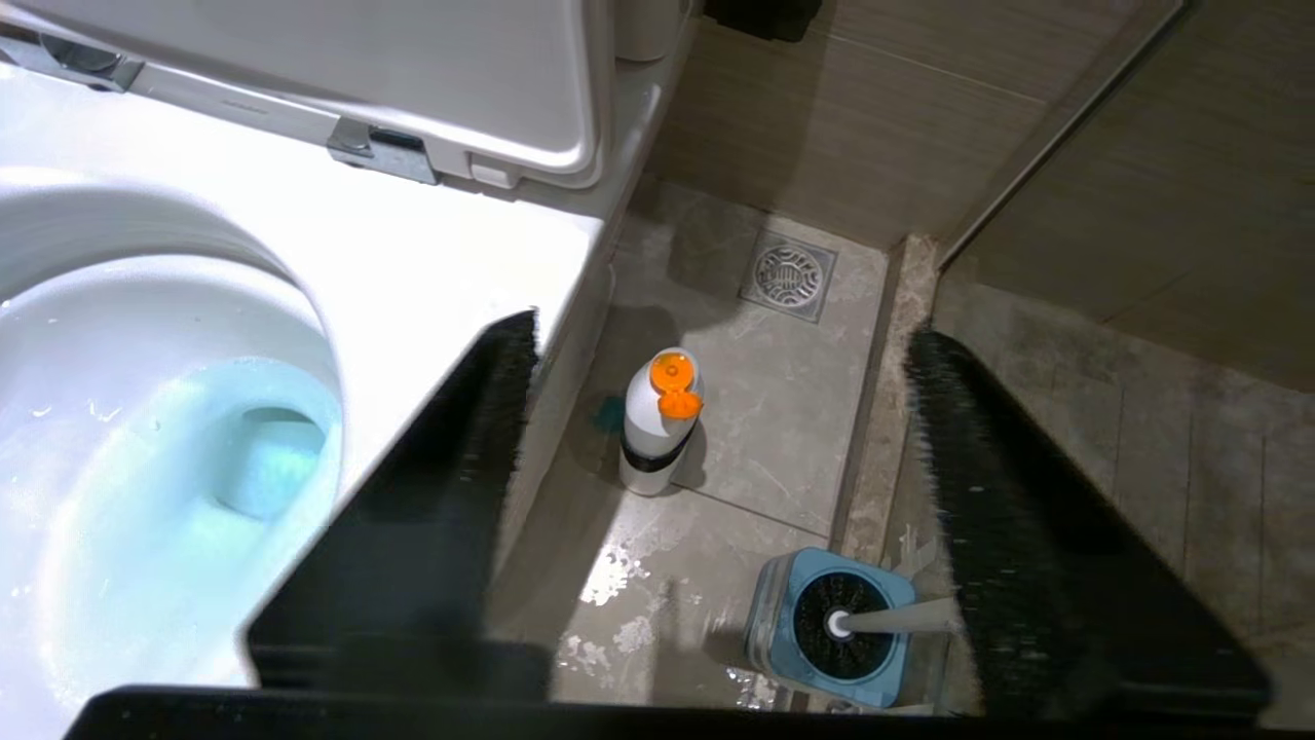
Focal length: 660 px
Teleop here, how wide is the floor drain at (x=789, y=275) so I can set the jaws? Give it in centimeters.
10.0 cm
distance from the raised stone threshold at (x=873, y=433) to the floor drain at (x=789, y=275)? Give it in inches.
Approximately 8.9 in.
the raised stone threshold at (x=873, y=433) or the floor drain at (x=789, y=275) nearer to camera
The raised stone threshold is nearer.
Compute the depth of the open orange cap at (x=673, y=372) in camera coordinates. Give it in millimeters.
It's 474 mm away.
